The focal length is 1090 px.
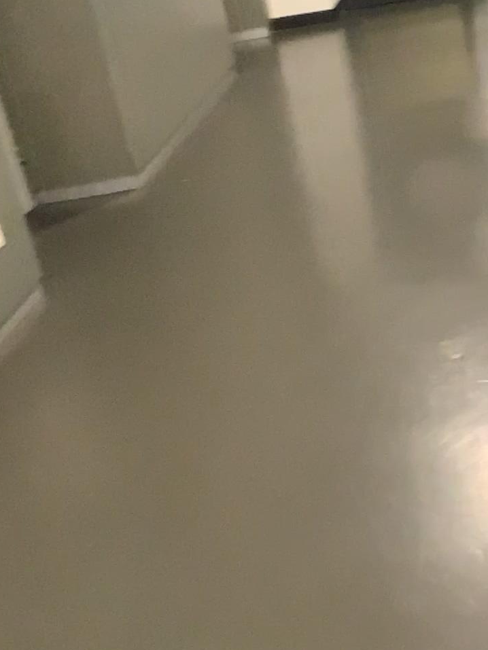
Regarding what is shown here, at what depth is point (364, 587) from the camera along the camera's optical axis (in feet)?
7.13

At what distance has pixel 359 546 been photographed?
2.29m

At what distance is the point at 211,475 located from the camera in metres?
2.66

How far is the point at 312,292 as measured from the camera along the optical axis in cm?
348

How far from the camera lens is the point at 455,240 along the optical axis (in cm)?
359

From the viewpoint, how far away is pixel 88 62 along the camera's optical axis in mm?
4737

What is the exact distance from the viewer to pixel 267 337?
3.26m

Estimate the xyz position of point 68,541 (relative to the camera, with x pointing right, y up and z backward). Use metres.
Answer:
(-0.40, -0.49, -2.56)

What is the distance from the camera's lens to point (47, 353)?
3.55 m

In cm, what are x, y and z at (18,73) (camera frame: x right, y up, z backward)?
(-97, 108, -468)

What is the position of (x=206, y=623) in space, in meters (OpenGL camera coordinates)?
(-0.07, -0.58, -2.19)

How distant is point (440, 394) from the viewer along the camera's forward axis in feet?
9.03
